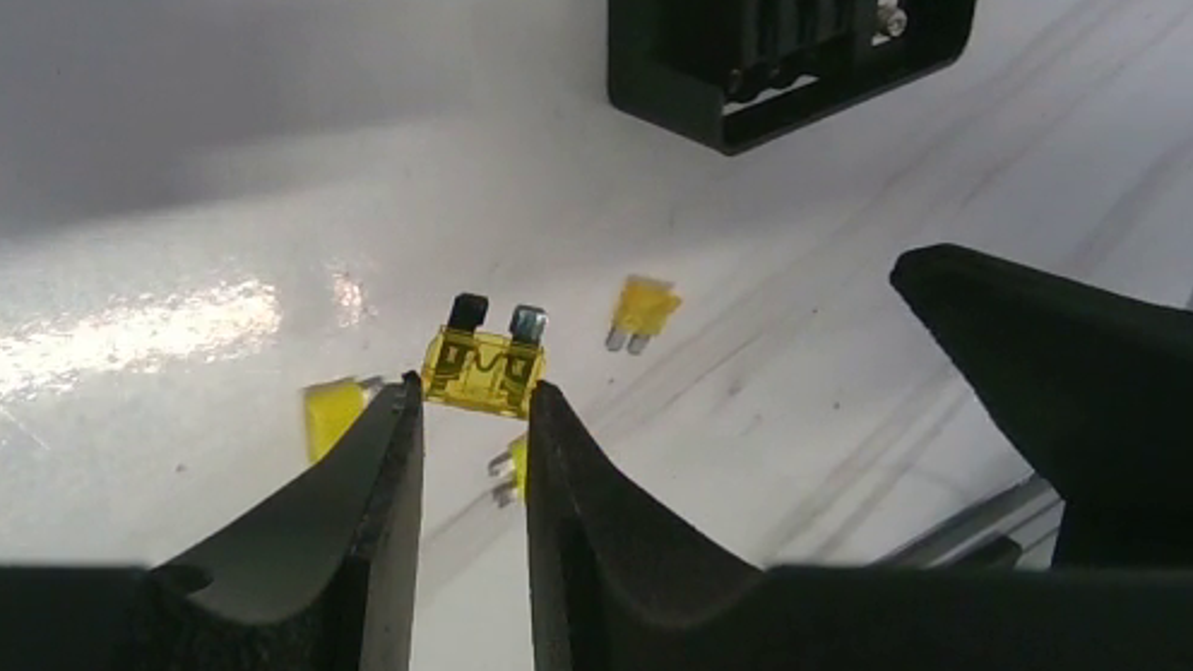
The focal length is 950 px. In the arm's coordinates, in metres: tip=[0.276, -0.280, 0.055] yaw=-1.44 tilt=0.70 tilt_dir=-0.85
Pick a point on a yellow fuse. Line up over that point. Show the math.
Yellow fuse: pixel (484, 366)
Going straight down, the gripper lands at: (434, 393)
Error right in the picture: about 0.005 m
Error up in the picture: about 0.007 m
Picture right, in the arm's axes = (cos(yaw), sin(yaw)) = (cos(-1.44), sin(-1.44)) = (0.130, -0.991)
Picture up, in the arm's axes = (-sin(yaw), cos(yaw)) = (0.991, 0.130)
Move = error right * picture right + error up * picture up = 0.005 * (0.130, -0.991) + 0.007 * (0.991, 0.130) = (0.008, -0.004) m
New position = tip + move = (0.276, -0.280) + (0.008, -0.004) = (0.284, -0.284) m
Distance to move = sqrt(0.008^2 + (-0.004)^2) = 0.009 m
Lined up already (within 0.02 m)? 0.009 < 0.02, so yes
